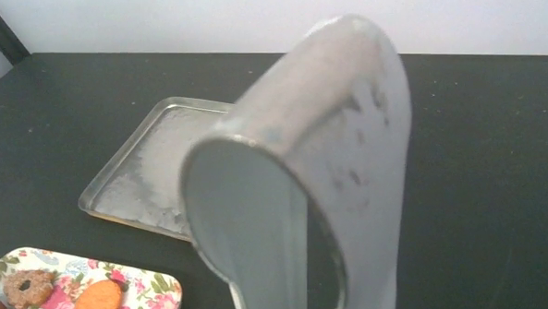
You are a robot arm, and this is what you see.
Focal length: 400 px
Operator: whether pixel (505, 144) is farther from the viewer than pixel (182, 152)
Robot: no
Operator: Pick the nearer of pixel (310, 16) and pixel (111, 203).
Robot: pixel (111, 203)
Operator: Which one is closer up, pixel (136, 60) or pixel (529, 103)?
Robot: pixel (529, 103)
